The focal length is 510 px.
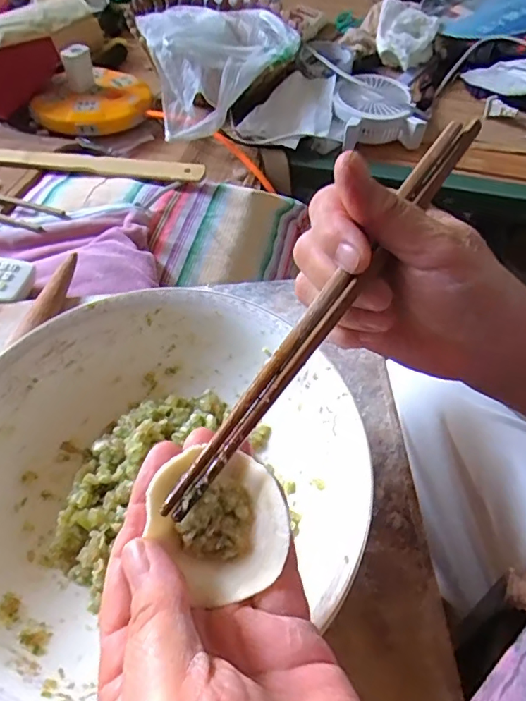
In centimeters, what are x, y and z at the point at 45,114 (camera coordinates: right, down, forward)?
(-29.3, -31.7, 68.4)

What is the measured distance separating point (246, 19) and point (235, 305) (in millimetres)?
671

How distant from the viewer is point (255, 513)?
0.188 metres

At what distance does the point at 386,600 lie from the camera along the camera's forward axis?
27.2cm

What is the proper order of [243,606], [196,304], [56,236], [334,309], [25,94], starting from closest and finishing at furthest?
[243,606] → [334,309] → [196,304] → [56,236] → [25,94]

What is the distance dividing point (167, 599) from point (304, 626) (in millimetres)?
51

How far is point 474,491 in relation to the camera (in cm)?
41.5

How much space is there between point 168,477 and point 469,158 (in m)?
0.718

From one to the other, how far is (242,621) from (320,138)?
0.661 metres

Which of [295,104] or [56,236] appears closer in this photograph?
[56,236]

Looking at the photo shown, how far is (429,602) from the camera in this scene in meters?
0.271

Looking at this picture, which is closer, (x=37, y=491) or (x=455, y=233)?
(x=455, y=233)

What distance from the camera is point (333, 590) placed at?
0.702 feet

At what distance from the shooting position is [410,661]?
0.257 meters

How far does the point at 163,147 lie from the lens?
2.302 ft

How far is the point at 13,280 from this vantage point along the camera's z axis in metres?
0.426

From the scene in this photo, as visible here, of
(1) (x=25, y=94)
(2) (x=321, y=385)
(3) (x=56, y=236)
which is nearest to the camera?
(2) (x=321, y=385)

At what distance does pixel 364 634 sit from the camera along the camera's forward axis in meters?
0.264

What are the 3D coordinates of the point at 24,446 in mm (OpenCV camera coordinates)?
(-141, 57, 301)

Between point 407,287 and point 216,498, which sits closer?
point 216,498

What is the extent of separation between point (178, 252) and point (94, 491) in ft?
0.975

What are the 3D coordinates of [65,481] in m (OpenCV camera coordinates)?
(-0.120, 0.079, 0.307)

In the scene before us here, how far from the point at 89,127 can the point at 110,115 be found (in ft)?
0.108
